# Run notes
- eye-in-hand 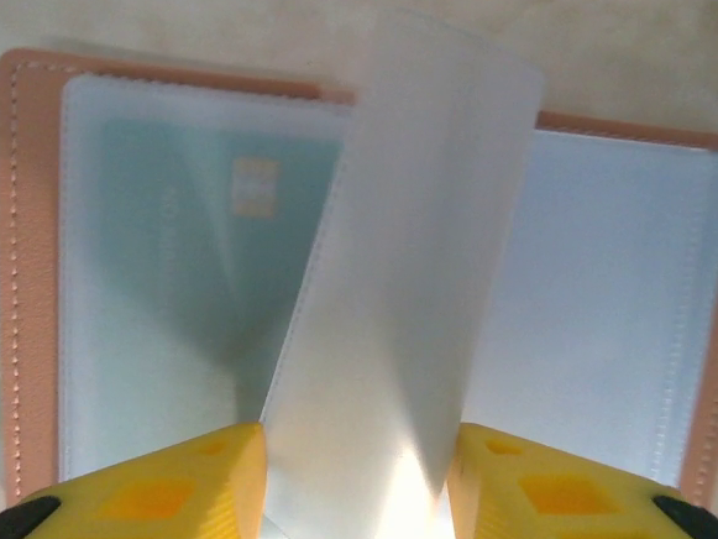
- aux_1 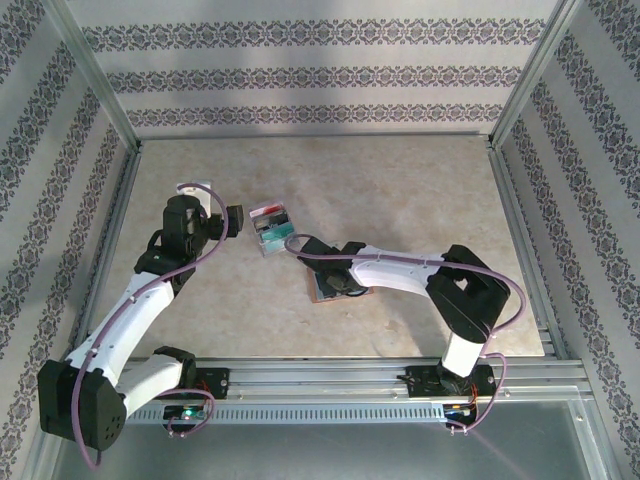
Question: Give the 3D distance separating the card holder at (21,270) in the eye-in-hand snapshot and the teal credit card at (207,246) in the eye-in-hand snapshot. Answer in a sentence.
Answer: Taking depth into account, the card holder at (21,270) in the eye-in-hand snapshot and the teal credit card at (207,246) in the eye-in-hand snapshot are 3.9 cm apart.

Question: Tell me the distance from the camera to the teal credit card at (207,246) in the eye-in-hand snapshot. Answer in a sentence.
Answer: The teal credit card at (207,246) in the eye-in-hand snapshot sits 9.9 cm from the camera.

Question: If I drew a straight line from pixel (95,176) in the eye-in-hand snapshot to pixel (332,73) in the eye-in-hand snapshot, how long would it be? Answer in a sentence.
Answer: Between pixel (95,176) in the eye-in-hand snapshot and pixel (332,73) in the eye-in-hand snapshot, the distance is 5.2 cm.

